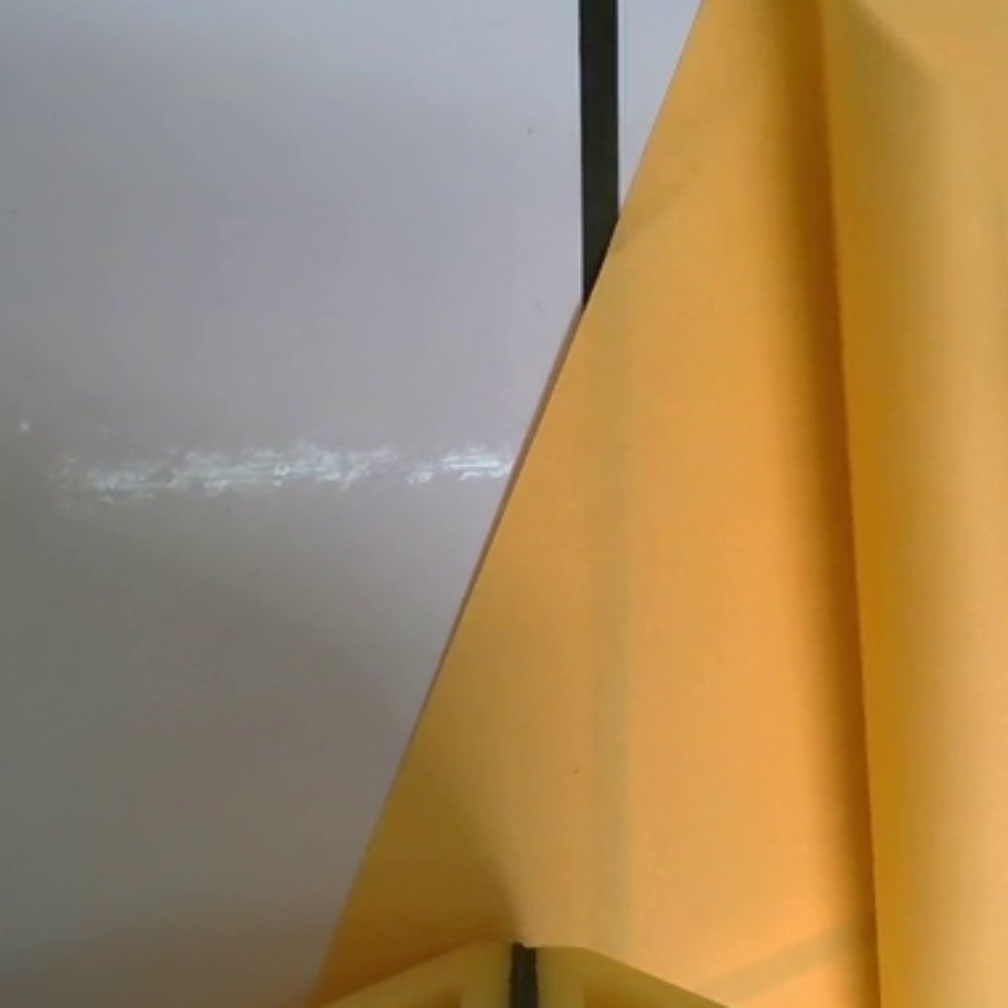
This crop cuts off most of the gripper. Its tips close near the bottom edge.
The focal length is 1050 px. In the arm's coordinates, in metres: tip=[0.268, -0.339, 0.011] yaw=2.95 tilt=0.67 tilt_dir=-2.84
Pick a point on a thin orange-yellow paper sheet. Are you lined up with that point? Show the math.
Thin orange-yellow paper sheet: pixel (948, 224)
Going straight down, the gripper lands at: (511, 985)
Error right in the picture: about 0.041 m
Error up in the picture: about 0.068 m
Picture right, in the arm's axes = (cos(yaw), sin(yaw)) = (cos(2.95), sin(2.95)) = (-0.982, 0.190)
Picture up, in the arm's axes = (-sin(yaw), cos(yaw)) = (-0.190, -0.982)
Move = error right * picture right + error up * picture up = 0.041 * (-0.982, 0.190) + 0.068 * (-0.190, -0.982) = (-0.053, -0.059) m
New position = tip + move = (0.268, -0.339) + (-0.053, -0.059) = (0.215, -0.398) m
Distance to move = sqrt((-0.053)^2 + (-0.059)^2) = 0.079 m
Lined up (within 0.02 m)? 0.079 >= 0.02, so no
